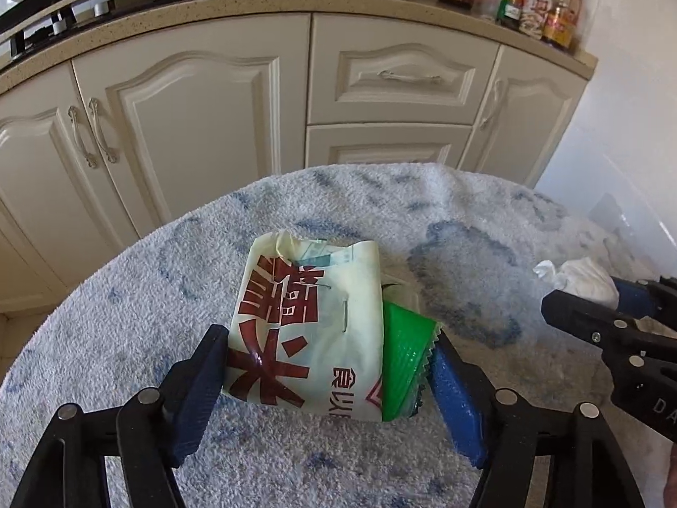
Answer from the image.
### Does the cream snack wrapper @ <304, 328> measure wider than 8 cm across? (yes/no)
no

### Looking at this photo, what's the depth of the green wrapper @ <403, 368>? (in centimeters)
9.2 cm

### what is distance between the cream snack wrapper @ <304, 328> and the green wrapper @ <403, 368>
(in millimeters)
35 mm

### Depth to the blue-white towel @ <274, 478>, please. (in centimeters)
8.0 cm

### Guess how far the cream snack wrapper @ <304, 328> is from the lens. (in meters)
0.103 m

